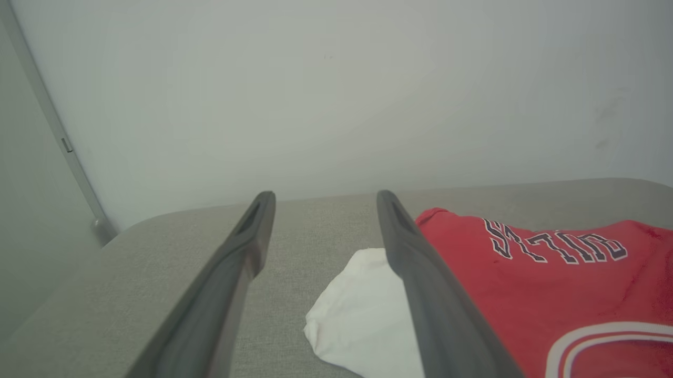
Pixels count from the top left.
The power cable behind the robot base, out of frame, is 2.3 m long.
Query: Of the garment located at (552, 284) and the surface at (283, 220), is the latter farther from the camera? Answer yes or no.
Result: yes
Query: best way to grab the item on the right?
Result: Pinch a loose fold and lift.
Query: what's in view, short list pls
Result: A red jersey, a white cloth, a grey fabric surface, a pale wall with a grey strip, and two gripper fingers.
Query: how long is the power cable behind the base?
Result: The power cable is 2.3 m long.
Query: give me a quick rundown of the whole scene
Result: The gripper's two dark fingers point out over a grey fabric-like surface with a plain pale wall behind it. A red jersey with dark, white-edged lettering lies on the right, upside down from this view, and a piece of white cloth is next to it. A grey strip runs up the wall on the left.
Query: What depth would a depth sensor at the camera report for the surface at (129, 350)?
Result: That's 9.0 inches.
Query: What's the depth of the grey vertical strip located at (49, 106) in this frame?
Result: The depth is 21.6 inches.
